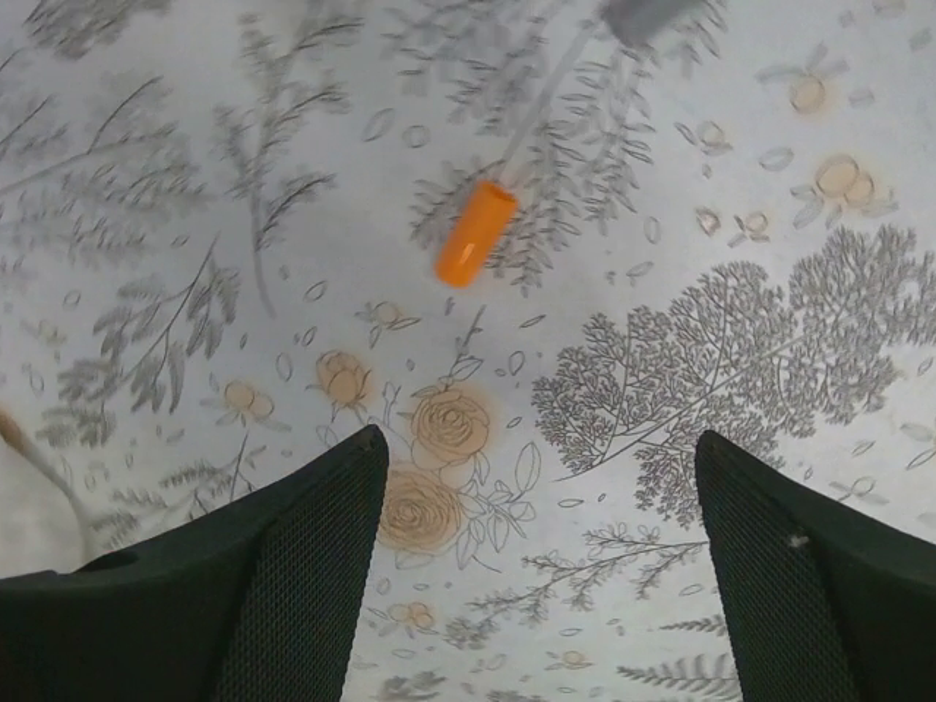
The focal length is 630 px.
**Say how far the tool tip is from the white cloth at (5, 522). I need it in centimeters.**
My estimate: 20.4 centimeters.

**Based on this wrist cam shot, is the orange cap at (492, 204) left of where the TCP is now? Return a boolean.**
true

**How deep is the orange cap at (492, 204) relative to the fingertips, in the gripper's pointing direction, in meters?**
Looks like 0.064 meters.

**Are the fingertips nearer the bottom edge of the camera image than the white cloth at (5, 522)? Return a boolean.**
False.

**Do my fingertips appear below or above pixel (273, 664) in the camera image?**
In the camera image, the fingertips are above pixel (273, 664).

